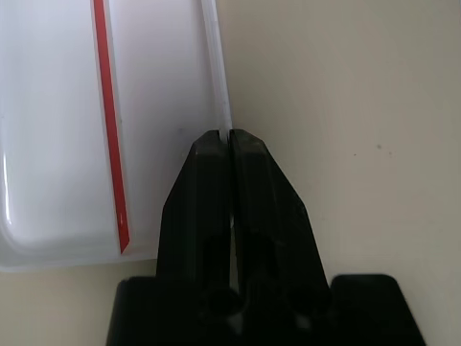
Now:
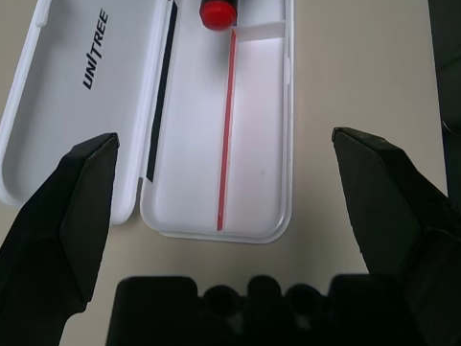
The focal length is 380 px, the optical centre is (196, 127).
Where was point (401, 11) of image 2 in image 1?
out of view
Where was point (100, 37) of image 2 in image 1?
out of view
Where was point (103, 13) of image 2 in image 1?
out of view
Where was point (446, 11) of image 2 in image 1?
out of view
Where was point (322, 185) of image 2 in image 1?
[288, 135]
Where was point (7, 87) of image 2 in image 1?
out of view
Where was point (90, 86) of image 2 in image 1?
out of view
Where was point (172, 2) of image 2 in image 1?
out of view
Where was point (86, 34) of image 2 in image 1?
out of view
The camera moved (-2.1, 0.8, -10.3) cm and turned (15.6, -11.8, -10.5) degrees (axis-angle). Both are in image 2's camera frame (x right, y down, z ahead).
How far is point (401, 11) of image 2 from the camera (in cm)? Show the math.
Match in image 1: out of view, so can't triangulate
Depth ≈ 23.3 cm
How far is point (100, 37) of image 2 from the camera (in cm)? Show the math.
Match in image 1: out of view, so can't triangulate
Depth ≈ 22.8 cm
